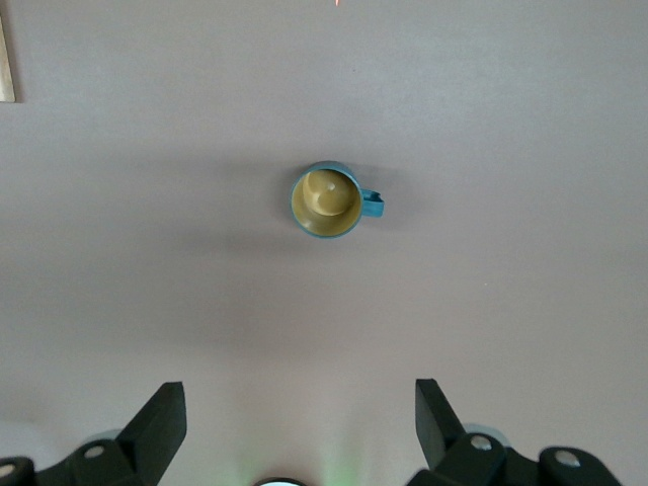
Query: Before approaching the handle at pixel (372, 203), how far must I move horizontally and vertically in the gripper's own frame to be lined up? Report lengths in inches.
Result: right 2.6 in / up 2.9 in
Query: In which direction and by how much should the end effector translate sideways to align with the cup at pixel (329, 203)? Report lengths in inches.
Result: right 0.7 in
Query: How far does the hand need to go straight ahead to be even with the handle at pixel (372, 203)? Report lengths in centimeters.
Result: 29.3 cm
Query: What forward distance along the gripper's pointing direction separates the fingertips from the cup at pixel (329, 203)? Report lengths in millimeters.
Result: 367 mm
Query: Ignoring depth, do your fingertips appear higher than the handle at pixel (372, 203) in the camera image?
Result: no
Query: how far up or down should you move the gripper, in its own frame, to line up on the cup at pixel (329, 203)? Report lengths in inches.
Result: up 2.9 in
